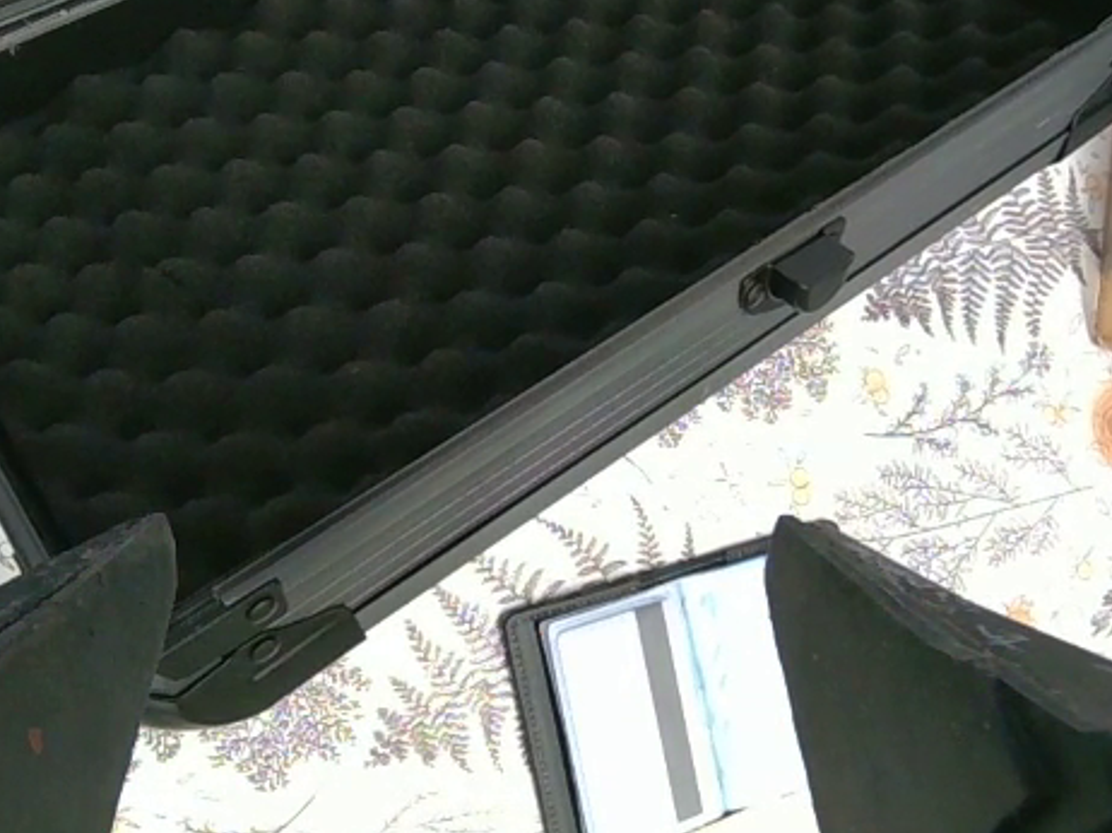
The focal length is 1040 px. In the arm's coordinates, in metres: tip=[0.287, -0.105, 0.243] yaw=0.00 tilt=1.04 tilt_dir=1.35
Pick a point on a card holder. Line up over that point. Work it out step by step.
Card holder: at (660, 706)
Spot straight below the gripper: (389, 546)
Error right in the image ≈ 0.155 m
Error up in the image ≈ -0.061 m
Image right, in the arm's axes = (cos(yaw), sin(yaw)) = (cos(0.00), sin(0.00)) = (1.000, 0.000)
Image up, in the arm's axes = (-sin(yaw), cos(yaw)) = (0.000, 1.000)
Move = error right * image right + error up * image up = 0.155 * (1.000, 0.000) + (-0.061) * (0.000, 1.000) = (0.155, -0.061) m
New position = tip + move = (0.287, -0.105) + (0.155, -0.061) = (0.442, -0.166) m
Distance to move = sqrt(0.155^2 + (-0.061)^2) = 0.167 m
Lined up before the move (within 0.02 m)? 0.167 >= 0.02, so no
